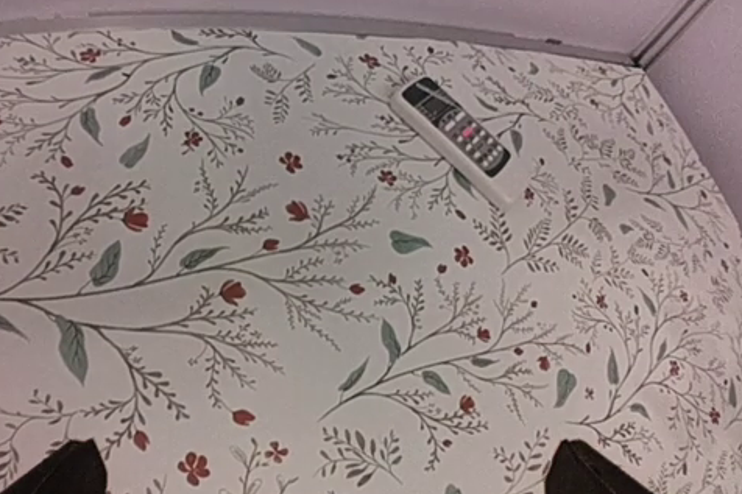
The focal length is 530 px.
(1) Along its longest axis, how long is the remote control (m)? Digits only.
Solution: 0.128
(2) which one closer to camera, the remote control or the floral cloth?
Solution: floral cloth
